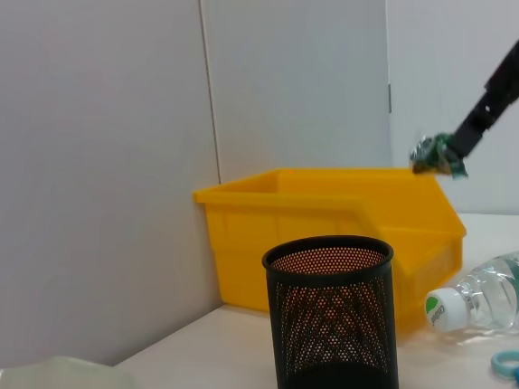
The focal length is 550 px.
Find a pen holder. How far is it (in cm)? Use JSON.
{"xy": [328, 282], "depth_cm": 30.7}
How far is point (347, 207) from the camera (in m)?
0.435
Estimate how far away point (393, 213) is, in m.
0.570
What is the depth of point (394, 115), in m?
0.870
